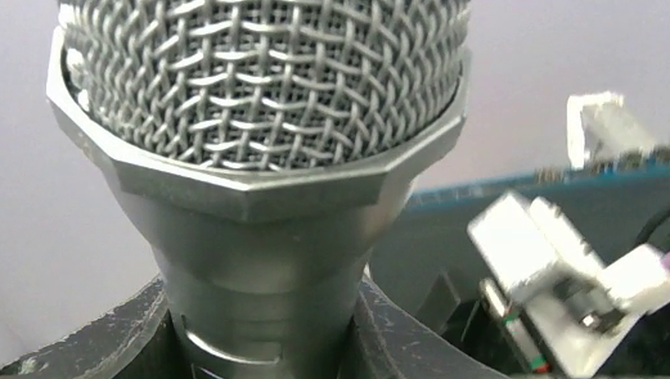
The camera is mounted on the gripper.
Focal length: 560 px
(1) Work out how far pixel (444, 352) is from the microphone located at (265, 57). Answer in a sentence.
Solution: From pixel (444, 352) to the microphone located at (265, 57) it is 5.5cm.
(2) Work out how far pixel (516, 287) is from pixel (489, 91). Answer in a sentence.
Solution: From pixel (516, 287) to pixel (489, 91) it is 56.3cm.
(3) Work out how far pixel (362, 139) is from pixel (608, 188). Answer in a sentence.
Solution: From pixel (362, 139) to pixel (608, 188) it is 41.9cm.
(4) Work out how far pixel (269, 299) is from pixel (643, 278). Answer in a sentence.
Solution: From pixel (269, 299) to pixel (643, 278) it is 17.0cm.
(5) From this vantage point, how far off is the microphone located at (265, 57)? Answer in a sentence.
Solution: The depth of the microphone located at (265, 57) is 5.6cm.
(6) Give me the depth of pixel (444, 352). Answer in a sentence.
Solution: From the viewpoint of this photo, pixel (444, 352) is 8.7cm away.
